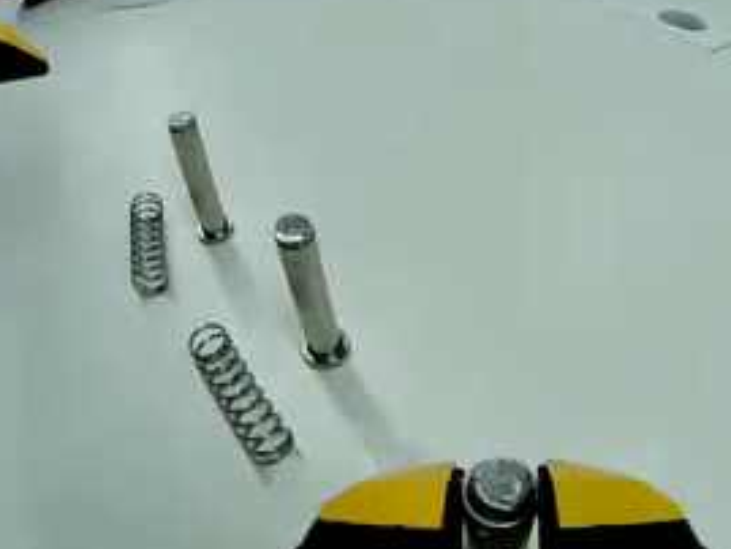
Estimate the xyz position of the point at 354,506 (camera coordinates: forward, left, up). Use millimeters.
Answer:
(92, 3, -39)

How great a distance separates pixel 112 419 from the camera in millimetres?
187

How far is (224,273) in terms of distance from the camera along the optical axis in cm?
23.0

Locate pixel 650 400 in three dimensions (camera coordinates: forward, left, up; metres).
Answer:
(0.168, -0.091, -0.044)

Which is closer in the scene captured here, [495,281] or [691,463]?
[691,463]

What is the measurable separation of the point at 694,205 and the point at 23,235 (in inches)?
13.10

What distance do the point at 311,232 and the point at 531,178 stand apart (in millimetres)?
136

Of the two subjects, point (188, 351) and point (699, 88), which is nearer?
point (188, 351)

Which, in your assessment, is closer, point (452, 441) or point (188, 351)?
point (452, 441)

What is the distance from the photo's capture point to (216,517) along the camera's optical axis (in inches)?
6.36

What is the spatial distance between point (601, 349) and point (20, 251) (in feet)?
0.882

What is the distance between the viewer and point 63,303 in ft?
0.746

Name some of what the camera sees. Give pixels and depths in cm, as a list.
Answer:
- spring (243, 390): 18.4 cm

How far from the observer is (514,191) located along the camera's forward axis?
0.807 feet

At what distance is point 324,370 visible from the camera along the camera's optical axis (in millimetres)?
194

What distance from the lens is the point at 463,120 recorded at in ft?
0.945

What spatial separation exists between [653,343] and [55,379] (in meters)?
0.226

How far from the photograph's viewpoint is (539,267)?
0.215 m
